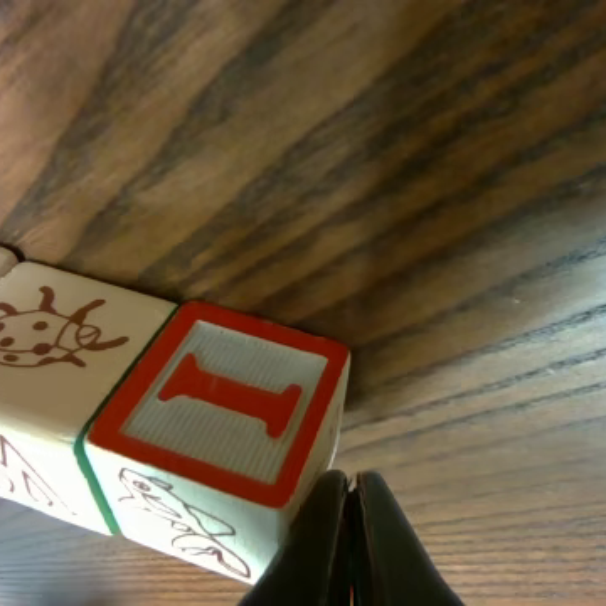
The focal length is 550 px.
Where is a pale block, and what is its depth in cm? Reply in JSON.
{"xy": [212, 435], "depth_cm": 7.5}
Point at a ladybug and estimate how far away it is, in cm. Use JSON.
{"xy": [26, 339], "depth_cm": 8.2}
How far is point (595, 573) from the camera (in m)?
0.122
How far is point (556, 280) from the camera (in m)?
0.074
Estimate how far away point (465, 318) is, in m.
0.082
